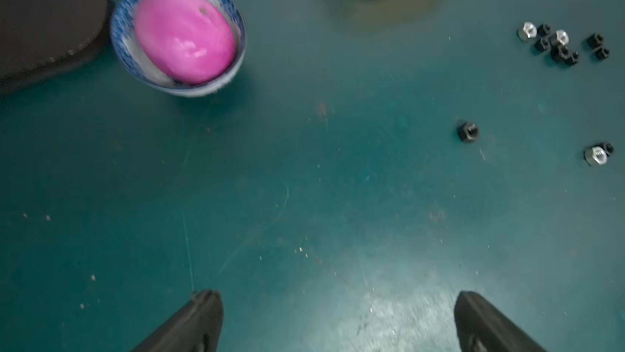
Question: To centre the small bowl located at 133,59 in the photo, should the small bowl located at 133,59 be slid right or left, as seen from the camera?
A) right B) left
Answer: A

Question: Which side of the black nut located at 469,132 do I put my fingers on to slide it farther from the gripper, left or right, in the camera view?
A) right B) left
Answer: B

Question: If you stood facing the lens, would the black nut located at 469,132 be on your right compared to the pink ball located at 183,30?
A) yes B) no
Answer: B

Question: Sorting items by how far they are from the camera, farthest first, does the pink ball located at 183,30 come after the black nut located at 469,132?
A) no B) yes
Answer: B

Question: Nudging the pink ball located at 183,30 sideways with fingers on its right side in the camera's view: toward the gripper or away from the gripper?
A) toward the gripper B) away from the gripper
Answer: B

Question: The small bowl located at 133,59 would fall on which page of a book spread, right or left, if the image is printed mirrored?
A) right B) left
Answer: A

